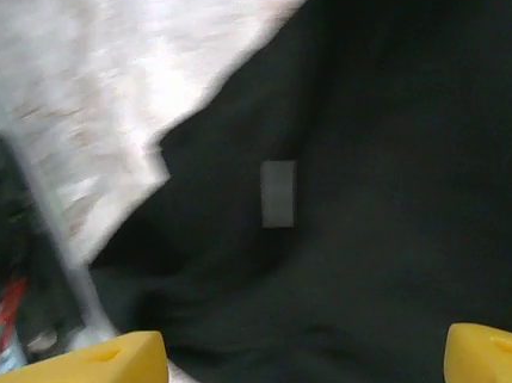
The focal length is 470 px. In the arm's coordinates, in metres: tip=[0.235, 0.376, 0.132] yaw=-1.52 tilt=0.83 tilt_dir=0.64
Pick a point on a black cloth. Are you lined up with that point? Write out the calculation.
Black cloth: pixel (469, 96)
Where the gripper would land, going straight down: (447, 310)
Error right in the image ≈ 0.017 m
Error up in the image ≈ 0.083 m
Image right, in the arm's axes = (cos(yaw), sin(yaw)) = (cos(-1.52), sin(-1.52)) = (0.051, -0.999)
Image up, in the arm's axes = (-sin(yaw), cos(yaw)) = (0.999, 0.051)
Move = error right × image right + error up × image up = 0.017 × (0.051, -0.999) + 0.083 × (0.999, 0.051) = (0.084, -0.013) m
Goal = tip + move = (0.235, 0.376) + (0.084, -0.013) = (0.319, 0.363) m
Distance to move = √(0.084² + (-0.013)²) = 0.085 m
Lined up (within 0.02 m)? 0.085 ≥ 0.02, so no
